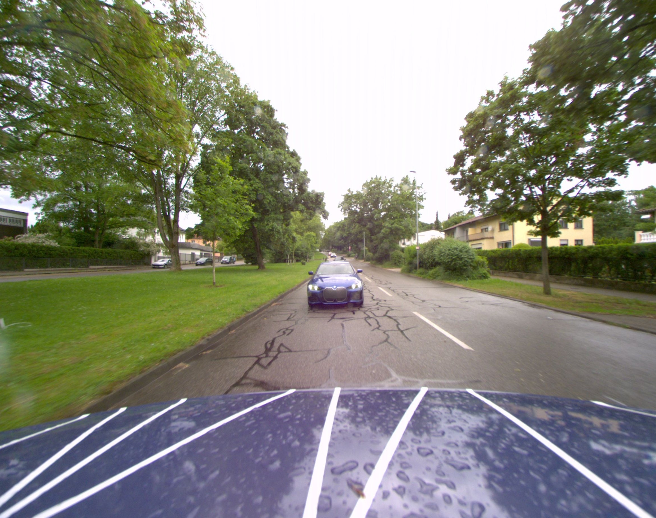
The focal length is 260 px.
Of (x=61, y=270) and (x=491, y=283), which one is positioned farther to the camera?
(x=61, y=270)

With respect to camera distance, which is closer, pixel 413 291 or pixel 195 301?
pixel 195 301

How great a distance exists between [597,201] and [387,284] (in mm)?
9463

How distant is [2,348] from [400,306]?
28.2 ft

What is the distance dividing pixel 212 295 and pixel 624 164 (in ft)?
45.2

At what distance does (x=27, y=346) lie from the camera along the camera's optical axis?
4601 mm

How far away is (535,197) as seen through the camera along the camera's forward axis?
27.9ft

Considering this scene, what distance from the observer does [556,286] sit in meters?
11.9

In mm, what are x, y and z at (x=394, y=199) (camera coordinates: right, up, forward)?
(8861, 7792, 33243)

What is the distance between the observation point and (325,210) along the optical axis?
74.8 ft

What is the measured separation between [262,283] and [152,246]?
110ft

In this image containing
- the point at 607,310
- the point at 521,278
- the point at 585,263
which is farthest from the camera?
the point at 521,278

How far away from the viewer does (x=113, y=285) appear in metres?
12.9

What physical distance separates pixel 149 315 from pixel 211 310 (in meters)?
1.47

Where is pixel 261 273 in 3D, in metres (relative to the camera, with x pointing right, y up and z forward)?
(-5.56, -1.26, 22.06)

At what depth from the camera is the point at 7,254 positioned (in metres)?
22.4

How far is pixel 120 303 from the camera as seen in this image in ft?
28.0

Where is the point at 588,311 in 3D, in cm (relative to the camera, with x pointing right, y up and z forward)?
(775, -155, 724)

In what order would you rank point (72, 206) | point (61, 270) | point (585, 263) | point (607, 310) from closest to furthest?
point (607, 310) → point (585, 263) → point (61, 270) → point (72, 206)

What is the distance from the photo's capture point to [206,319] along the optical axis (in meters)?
6.70

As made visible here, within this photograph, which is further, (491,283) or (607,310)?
(491,283)

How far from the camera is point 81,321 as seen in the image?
6270 mm

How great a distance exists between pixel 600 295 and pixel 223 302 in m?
14.0
